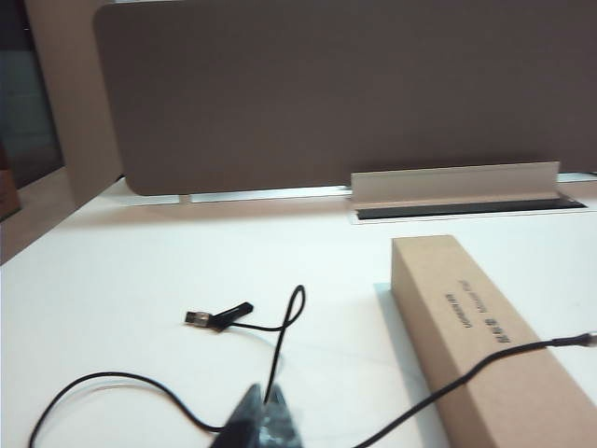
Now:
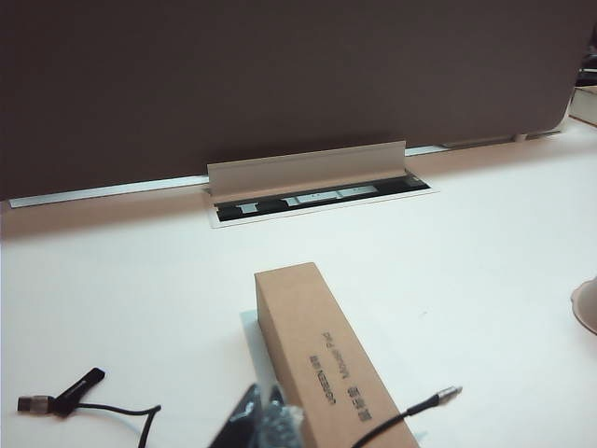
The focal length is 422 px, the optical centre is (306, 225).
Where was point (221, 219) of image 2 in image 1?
[360, 219]
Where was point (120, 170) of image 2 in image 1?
[278, 175]
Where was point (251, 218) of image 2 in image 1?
[390, 219]
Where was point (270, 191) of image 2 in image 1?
[411, 202]
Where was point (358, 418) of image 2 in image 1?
[495, 340]
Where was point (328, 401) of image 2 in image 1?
[463, 325]
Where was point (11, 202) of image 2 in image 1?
[192, 197]
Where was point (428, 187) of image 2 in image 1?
[585, 206]
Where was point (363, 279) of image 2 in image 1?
[505, 272]
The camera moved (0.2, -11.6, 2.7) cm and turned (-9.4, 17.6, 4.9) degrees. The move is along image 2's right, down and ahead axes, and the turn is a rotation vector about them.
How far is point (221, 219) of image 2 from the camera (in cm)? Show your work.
In image 1: (360, 219)
Lens distortion: small
Corrected for the turn = (360, 219) rotated by (9.4, -17.6, -4.9) degrees = (225, 149)
Disparity in y = 149 - 219 = -70 px
Pixels from centre = 149 - 225 = -76 px
Depth = (focal length * move down - pixels from centre * move ahead) / disparity = (422 * (-11.6) - (-76) * 2.7) / (-70) = (-4895.2 - (-205.2)) / (-70) = -4690 / (-70) = 67.0 cm
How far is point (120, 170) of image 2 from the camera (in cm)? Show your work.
In image 1: (278, 175)
Lens distortion: small
Corrected for the turn = (278, 175) rotated by (9.4, -17.6, -4.9) degrees = (129, 105)
Disparity in y = 105 - 170 = -65 px
Pixels from centre = 105 - 225 = -120 px
Depth = (focal length * move down - pixels from centre * move ahead) / disparity = (422 * (-11.6) - (-120) * 2.7) / (-65) = (-4895.2 - (-324)) / (-65) = -4571.2 / (-65) = 70.3 cm
